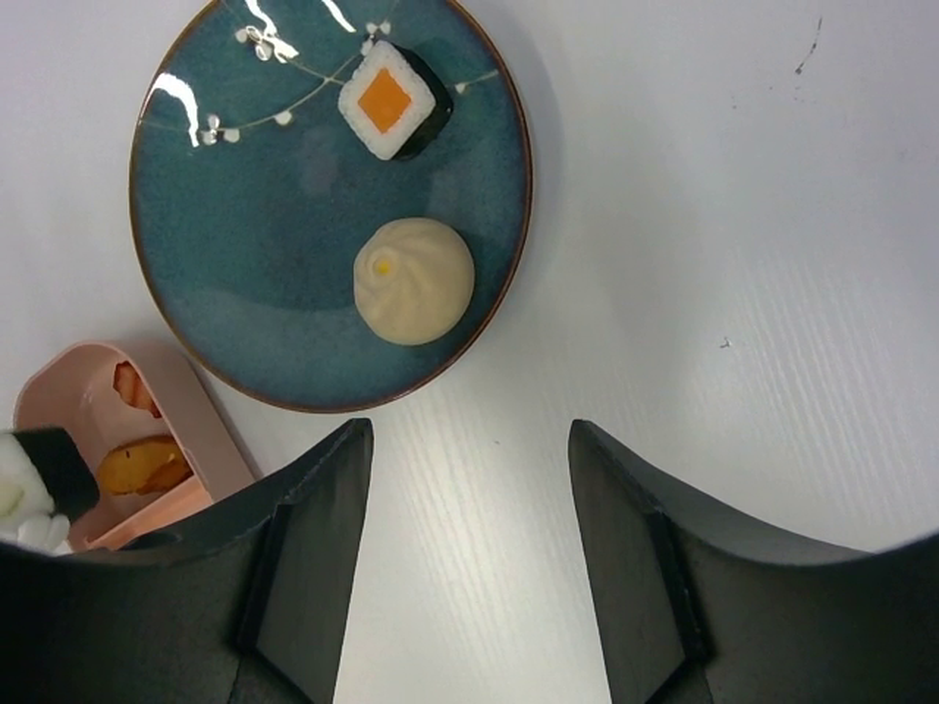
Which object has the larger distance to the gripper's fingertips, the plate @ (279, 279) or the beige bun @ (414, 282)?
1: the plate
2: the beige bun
1: the plate
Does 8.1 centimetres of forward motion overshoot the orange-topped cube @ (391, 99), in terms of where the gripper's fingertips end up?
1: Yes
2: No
2: No
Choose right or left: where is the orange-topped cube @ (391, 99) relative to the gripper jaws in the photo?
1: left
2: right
1: left
